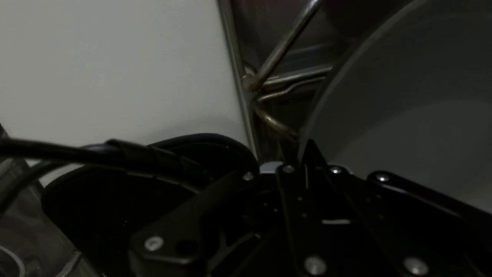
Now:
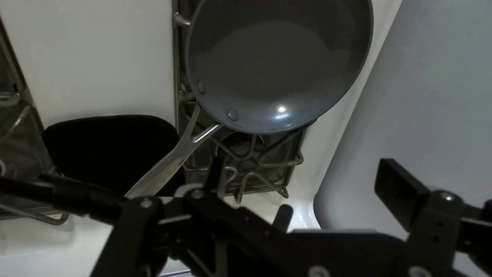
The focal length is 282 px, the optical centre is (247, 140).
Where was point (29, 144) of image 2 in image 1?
[43, 222]
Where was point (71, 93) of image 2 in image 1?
[68, 119]
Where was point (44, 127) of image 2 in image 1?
[46, 189]
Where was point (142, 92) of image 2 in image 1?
[180, 92]
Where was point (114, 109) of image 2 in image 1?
[142, 136]
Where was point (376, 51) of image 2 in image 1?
out of view
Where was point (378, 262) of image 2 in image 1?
on the gripper
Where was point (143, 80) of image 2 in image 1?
[176, 70]
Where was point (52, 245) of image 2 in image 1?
out of view
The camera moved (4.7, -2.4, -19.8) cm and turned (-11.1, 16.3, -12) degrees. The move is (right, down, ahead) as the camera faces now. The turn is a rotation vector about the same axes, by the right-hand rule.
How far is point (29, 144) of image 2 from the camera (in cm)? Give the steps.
Same point in image 1: (43, 222)
Lens distortion: small
Corrected for the turn = (43, 222) rotated by (11.1, -16.3, 12) degrees = (-119, 116)
Parallax in x = -119 − 29 = -148 px
Pixels from centre = -119 − 247 = -366 px
Depth = (focal length × move right − pixels from centre × move ahead) / parallax = (282 × 4.7 − (-366) × (-19.8)) / (-148) = (1325.4 − 7246.8) / (-148) = -5921.4 / (-148) = 40.0 cm
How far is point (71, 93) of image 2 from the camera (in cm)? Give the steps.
Same point in image 1: (68, 119)
Lens distortion: small
Corrected for the turn = (68, 119) rotated by (11.1, -16.3, 12) degrees = (-71, -13)
Parallax in x = -71 − 71 = -142 px
Pixels from centre = -71 − 247 = -318 px
Depth = (focal length × move right − pixels from centre × move ahead) / parallax = (282 × 4.7 − (-318) × (-19.8)) / (-142) = (1325.4 − 6296.4) / (-142) = -4971 / (-142) = 35.0 cm
